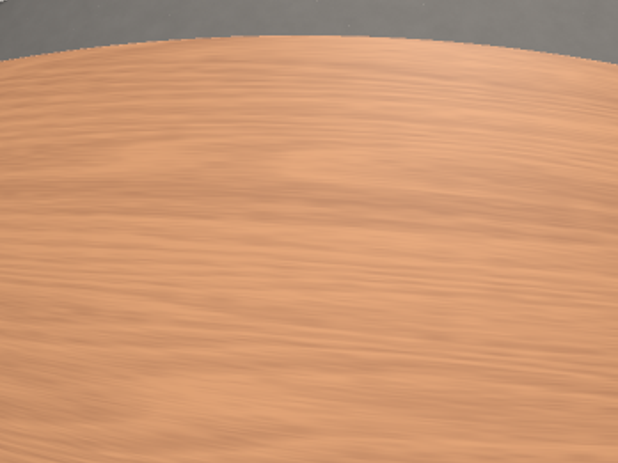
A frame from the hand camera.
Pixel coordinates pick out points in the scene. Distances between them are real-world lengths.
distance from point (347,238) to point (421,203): 2.7 cm
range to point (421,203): 17.3 cm
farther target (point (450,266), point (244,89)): Point (244,89)
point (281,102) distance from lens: 19.4 cm
